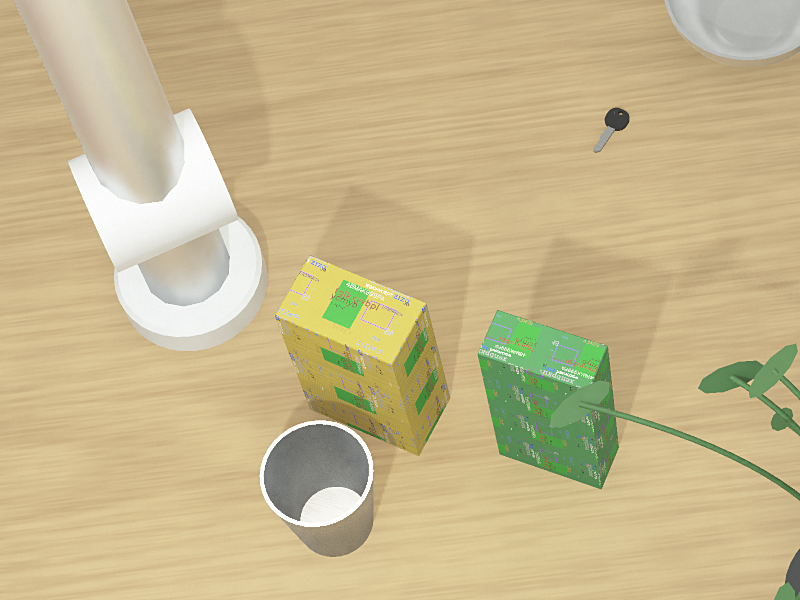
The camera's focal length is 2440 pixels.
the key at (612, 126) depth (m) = 2.04
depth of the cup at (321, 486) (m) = 1.92
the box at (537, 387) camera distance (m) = 1.77
